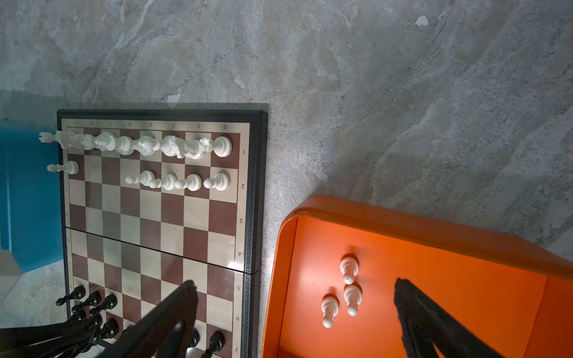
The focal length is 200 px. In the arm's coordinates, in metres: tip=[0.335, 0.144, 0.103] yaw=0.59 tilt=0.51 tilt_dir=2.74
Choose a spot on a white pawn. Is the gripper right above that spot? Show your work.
White pawn: at (218, 183)
Going straight down, the gripper lands at: (322, 230)
Offset right in the picture ≈ -0.091 m
Offset up in the picture ≈ 0.040 m
Picture right, in the arm's axes = (cos(yaw), sin(yaw)) = (cos(0.59), sin(0.59)) = (0.831, 0.556)
Picture up, in the arm's axes = (-sin(yaw), cos(yaw)) = (-0.556, 0.831)
Move = offset right × picture right + offset up × picture up = -0.091 × (0.831, 0.556) + 0.040 × (-0.556, 0.831) = (-0.098, -0.017) m
Goal = tip + move = (0.335, 0.144) + (-0.098, -0.017) = (0.237, 0.127) m
Length of the move = √((-0.098)² + (-0.017)²) = 0.099 m
Lined up (within 0.02 m)? 0.099 ≥ 0.02, so no
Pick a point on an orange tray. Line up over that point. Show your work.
Orange tray: at (498, 282)
Going straight down, the gripper lands at: (322, 230)
Offset right in the picture ≈ 0.130 m
Offset up in the picture ≈ -0.027 m
Picture right, in the arm's axes = (cos(yaw), sin(yaw)) = (cos(0.59), sin(0.59)) = (0.831, 0.556)
Picture up, in the arm's axes = (-sin(yaw), cos(yaw)) = (-0.556, 0.831)
Move = offset right × picture right + offset up × picture up = 0.130 × (0.831, 0.556) + (-0.027) × (-0.556, 0.831) = (0.123, 0.050) m
Goal = tip + move = (0.335, 0.144) + (0.123, 0.050) = (0.458, 0.194) m
Length of the move = √(0.123² + 0.050²) = 0.133 m
Already lined up (within 0.02 m)? 0.133 ≥ 0.02, so no
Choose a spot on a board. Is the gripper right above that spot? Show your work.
Board: at (146, 239)
Going straight down, the gripper lands at: (322, 230)
Offset right in the picture ≈ -0.199 m
Offset up in the picture ≈ -0.022 m
Picture right, in the arm's axes = (cos(yaw), sin(yaw)) = (cos(0.59), sin(0.59)) = (0.831, 0.556)
Picture up, in the arm's axes = (-sin(yaw), cos(yaw)) = (-0.556, 0.831)
Move = offset right × picture right + offset up × picture up = -0.199 × (0.831, 0.556) + (-0.022) × (-0.556, 0.831) = (-0.153, -0.129) m
Goal = tip + move = (0.335, 0.144) + (-0.153, -0.129) = (0.182, 0.015) m
Length of the move = √((-0.153)² + (-0.129)²) = 0.200 m
Lined up (within 0.02 m)? 0.200 ≥ 0.02, so no
